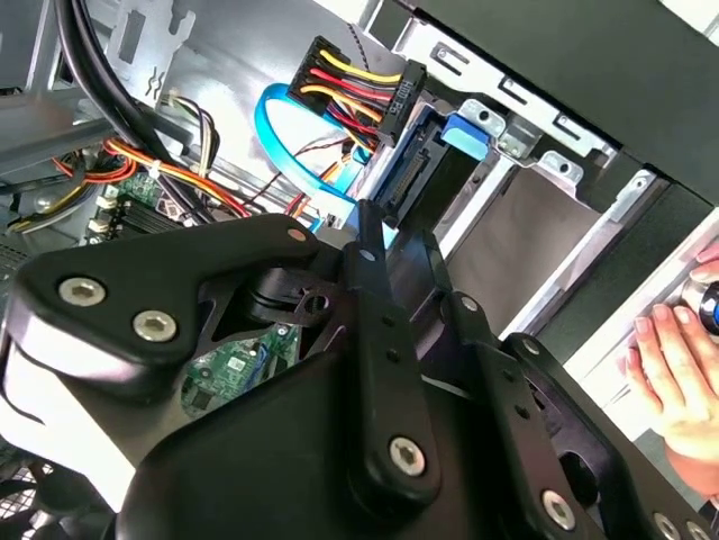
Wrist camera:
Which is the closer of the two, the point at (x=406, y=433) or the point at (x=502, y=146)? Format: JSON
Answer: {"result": "point at (x=406, y=433)"}
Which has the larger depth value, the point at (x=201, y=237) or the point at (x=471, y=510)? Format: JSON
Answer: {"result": "point at (x=201, y=237)"}
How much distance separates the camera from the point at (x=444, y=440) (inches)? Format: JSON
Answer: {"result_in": 3.1}
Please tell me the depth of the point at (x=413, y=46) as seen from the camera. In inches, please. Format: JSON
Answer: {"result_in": 5.3}
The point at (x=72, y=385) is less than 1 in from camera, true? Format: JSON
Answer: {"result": false}
